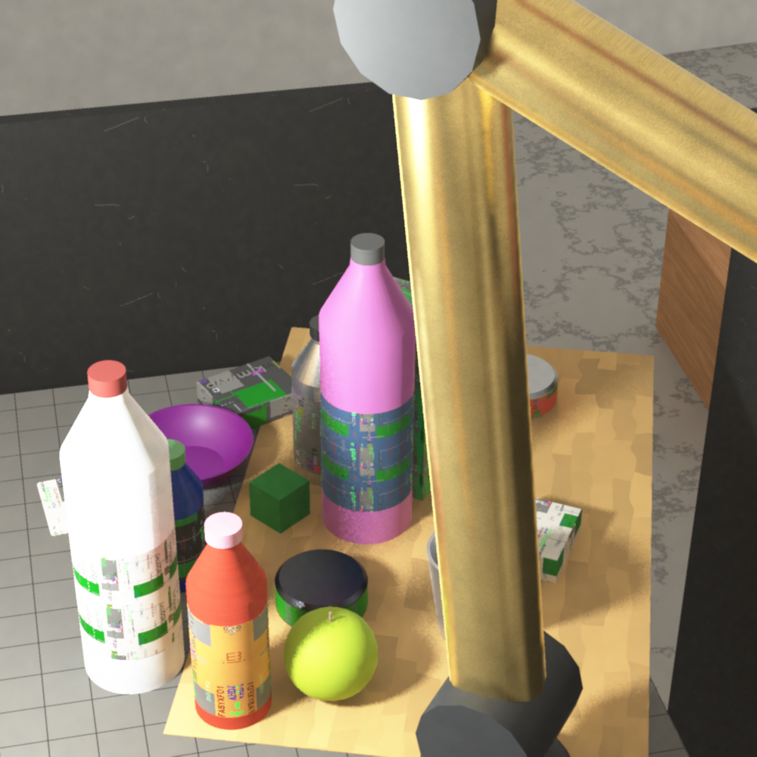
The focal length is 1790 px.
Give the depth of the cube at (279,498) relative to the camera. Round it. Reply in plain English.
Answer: The camera is separated from the cube at (279,498) by 1.7 m.
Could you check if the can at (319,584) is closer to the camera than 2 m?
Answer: Yes.
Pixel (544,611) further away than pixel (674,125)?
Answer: Yes.
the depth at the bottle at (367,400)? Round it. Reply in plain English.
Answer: The bottle at (367,400) sits 1.6 m from the camera.
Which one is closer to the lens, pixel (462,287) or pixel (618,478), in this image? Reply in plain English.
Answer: Looking at pixel (462,287) and pixel (618,478), the camera sits closer to pixel (462,287).
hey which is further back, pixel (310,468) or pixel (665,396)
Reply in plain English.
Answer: Seen from the camera, of pixel (310,468) and pixel (665,396) the further one is pixel (665,396).
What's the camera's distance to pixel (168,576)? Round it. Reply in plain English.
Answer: Looking through the camera, pixel (168,576) is about 1.5 m away.
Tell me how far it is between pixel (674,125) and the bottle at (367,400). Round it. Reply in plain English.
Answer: distance from pixel (674,125) to the bottle at (367,400) is roughly 0.6 m
